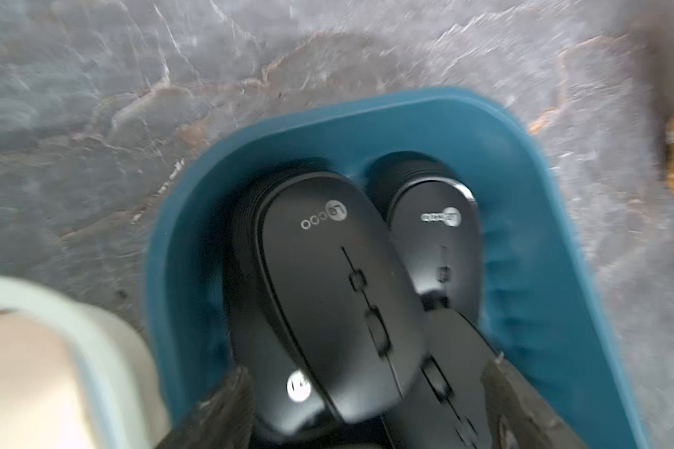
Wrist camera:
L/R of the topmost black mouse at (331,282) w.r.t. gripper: left
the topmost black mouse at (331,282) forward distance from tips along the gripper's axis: 3.7 cm
